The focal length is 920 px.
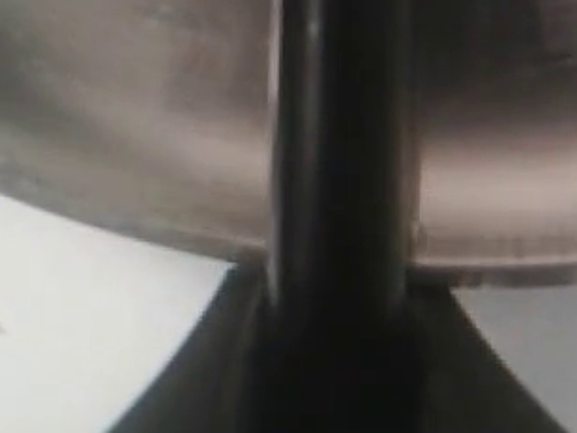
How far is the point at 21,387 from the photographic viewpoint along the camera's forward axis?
153 millimetres

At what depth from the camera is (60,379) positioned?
151 millimetres

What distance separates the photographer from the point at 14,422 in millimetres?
157

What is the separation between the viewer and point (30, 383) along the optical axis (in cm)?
15.3
